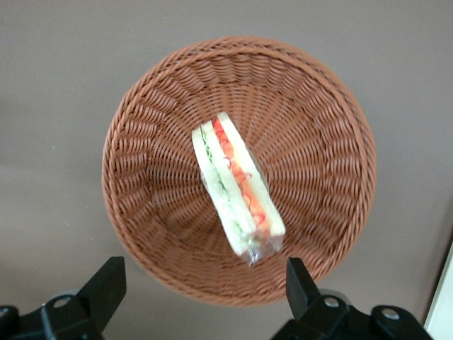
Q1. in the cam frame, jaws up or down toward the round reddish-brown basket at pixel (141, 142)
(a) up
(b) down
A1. a

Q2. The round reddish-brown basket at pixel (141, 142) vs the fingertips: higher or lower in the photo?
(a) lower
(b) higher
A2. b

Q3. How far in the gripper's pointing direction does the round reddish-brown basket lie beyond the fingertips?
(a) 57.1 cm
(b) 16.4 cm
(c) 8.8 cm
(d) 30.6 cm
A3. b

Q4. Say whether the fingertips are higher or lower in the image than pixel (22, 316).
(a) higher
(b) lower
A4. a

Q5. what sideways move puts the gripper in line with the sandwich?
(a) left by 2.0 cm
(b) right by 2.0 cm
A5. b

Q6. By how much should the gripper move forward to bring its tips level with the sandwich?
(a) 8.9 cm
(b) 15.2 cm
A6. a

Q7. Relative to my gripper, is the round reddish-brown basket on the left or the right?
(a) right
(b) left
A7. b

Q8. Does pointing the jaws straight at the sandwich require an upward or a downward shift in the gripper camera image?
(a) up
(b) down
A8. a

